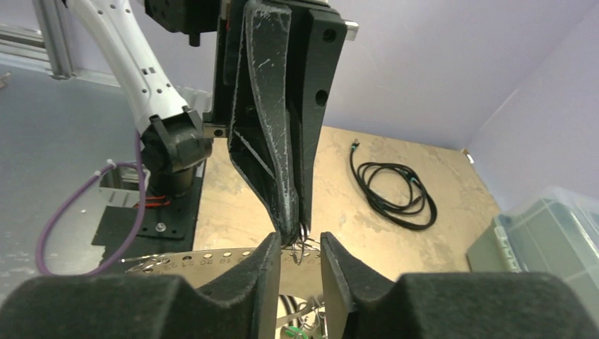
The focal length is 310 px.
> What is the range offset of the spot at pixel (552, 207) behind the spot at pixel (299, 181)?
294 millimeters.
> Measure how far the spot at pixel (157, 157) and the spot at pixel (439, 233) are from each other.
548 millimeters.
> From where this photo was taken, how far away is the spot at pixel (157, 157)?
402 millimeters.
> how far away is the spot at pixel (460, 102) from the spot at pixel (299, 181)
792 millimeters.
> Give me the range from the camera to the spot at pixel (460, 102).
815 millimeters.
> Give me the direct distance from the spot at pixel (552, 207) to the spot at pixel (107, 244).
652 millimeters.
